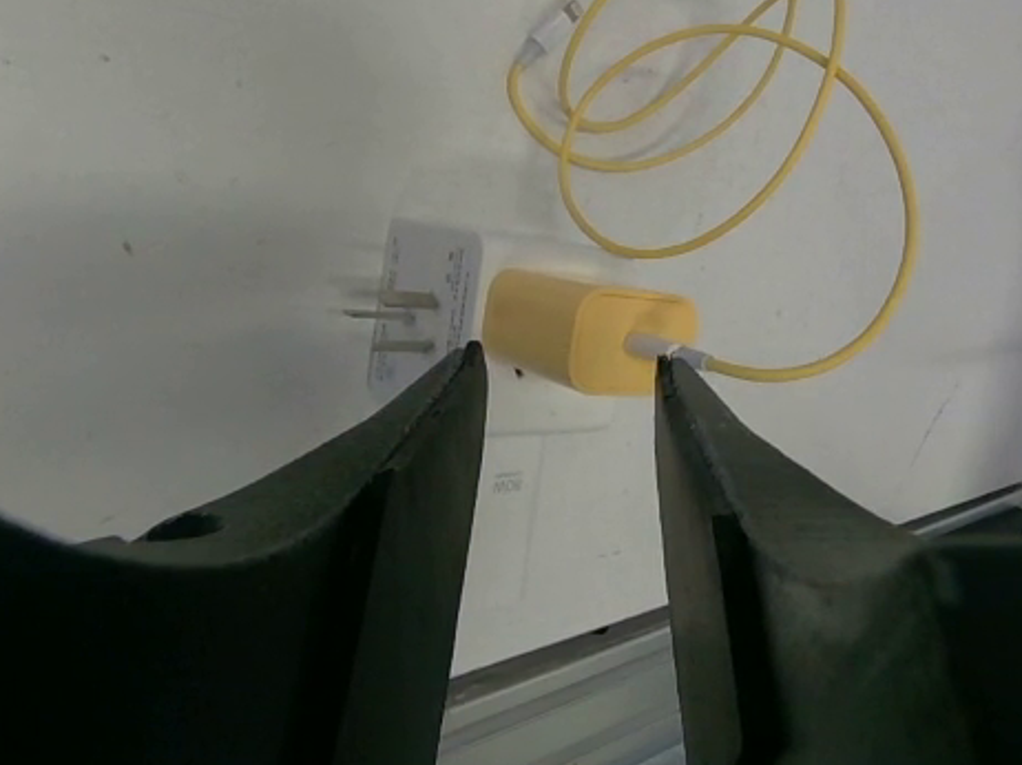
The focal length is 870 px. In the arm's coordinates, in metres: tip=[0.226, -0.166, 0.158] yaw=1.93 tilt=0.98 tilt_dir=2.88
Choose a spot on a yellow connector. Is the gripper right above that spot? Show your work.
Yellow connector: at (558, 328)
Where the gripper would land: (262, 271)
Error right in the image ≈ 0.041 m
Error up in the image ≈ -0.007 m
Image right, in the arm's axes = (cos(yaw), sin(yaw)) = (cos(1.93), sin(1.93)) = (-0.352, 0.936)
Image up, in the arm's axes = (-sin(yaw), cos(yaw)) = (-0.936, -0.352)
Move = error right × image right + error up × image up = 0.041 × (-0.352, 0.936) + (-0.007) × (-0.936, -0.352) = (-0.008, 0.041) m
Target = tip + move = (0.226, -0.166) + (-0.008, 0.041) = (0.218, -0.125) m
Length of the move = √((-0.008)² + 0.041²) = 0.042 m
Lined up (within 0.02 m)? 0.042 ≥ 0.02, so no
